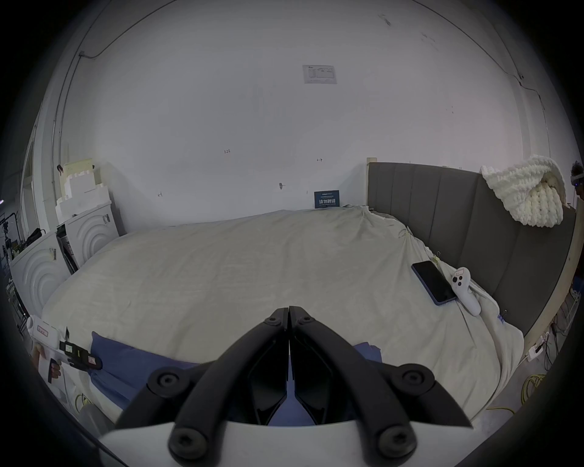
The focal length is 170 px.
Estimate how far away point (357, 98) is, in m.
0.891
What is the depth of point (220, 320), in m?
0.351
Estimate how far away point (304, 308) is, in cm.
37.5
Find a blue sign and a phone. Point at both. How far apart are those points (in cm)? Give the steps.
Blue sign: at (323, 198), depth ≈ 116.4 cm
Phone: at (436, 286), depth ≈ 34.1 cm
Difference in the image plane ≈ 41.9 cm
Depth difference = 116.4 - 34.1 = 82.3 cm
Distance = sqrt(difference in the image plane^2 + depth difference^2) = sqrt(41.9^2 + 82.3^2) = 92.4 cm
